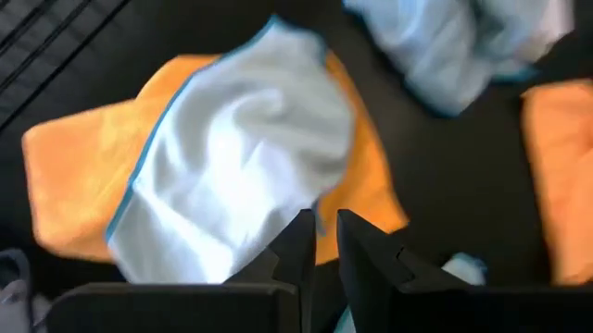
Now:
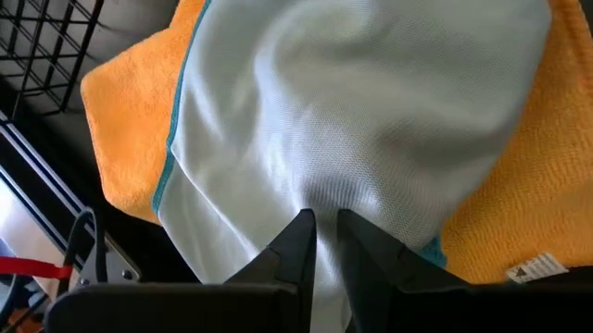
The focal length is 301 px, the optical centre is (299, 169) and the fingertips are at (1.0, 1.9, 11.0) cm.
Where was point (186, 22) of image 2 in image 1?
[160, 97]
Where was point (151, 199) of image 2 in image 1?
[106, 226]
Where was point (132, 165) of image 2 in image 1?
[81, 201]
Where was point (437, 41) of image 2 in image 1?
[313, 119]
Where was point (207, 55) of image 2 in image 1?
[181, 118]
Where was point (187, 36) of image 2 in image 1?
[163, 105]
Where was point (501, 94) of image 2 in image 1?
[342, 140]
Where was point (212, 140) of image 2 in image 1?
[175, 175]
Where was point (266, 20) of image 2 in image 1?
[221, 102]
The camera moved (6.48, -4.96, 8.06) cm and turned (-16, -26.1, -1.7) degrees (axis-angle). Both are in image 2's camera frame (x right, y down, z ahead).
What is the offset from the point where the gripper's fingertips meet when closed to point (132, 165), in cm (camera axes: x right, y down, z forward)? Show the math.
Match in image 1: (81, 201)
Lens distortion: small
Corrected for the turn = (81, 201) rotated by (16, 26.1, 1.7) degrees = (247, 113)
Disparity in x = 247 - 132 = 115 px
Pixels from centre = 247 - 299 = -52 px
Depth = (focal length * move right - pixels from centre * move ahead) / disparity = (301 * 6.48 - (-52) * 8.06) / 115 = (1950.48 - (-419.12)) / 115 = 2369.6 / 115 = 20.6 cm
Right of the camera = (x - centre x) * depth / focal length = (132 - 299) * 20.6 / 301 = -11.4 cm
Down from the camera = (y - centre y) * depth / focal length = (165 - 169) * 20.6 / 301 = -0.3 cm
Offset = (right, down, depth) - fingertips = (-11.4, -0.3, 20.6) - (1.0, 1.9, 11.0) = (-12.4, -2.2, 9.6) cm
If I closed now, would that point be between the fingertips? no
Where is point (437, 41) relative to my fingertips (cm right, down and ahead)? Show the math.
Match in image 1: (313, 119)
Lens distortion: small
Corrected for the turn = (313, 119) rotated by (16, 26.1, 1.7) degrees = (479, 12)
Disparity in x = 479 - 437 = 42 px
Pixels from centre = 479 - 299 = 180 px
Depth = (focal length * move right - pixels from centre * move ahead) / disparity = (301 * 6.48 - 180 * 8.06) / 42 = (1950.48 - 1450.8) / 42 = 499.68 / 42 = 11.9 cm
Right of the camera = (x - centre x) * depth / focal length = (437 - 299) * 11.9 / 301 = 5.5 cm
Down from the camera = (y - centre y) * depth / focal length = (41 - 169) * 11.9 / 301 = -5.1 cm
Offset = (right, down, depth) - fingertips = (5.5, -5.1, 11.9) - (1.0, 1.9, 11.0) = (4.5, -7.0, 0.9) cm
If I closed now, would that point be between the fingertips? no
